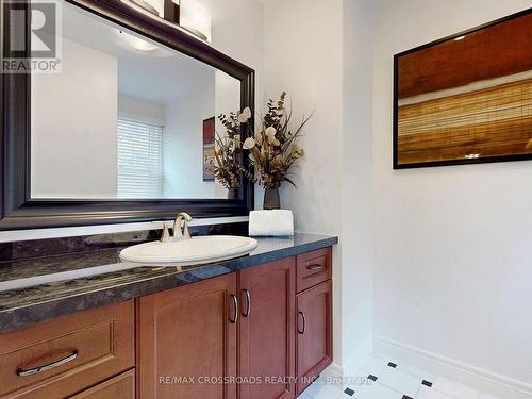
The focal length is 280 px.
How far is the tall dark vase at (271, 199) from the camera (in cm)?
175.1
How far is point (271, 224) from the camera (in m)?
1.59
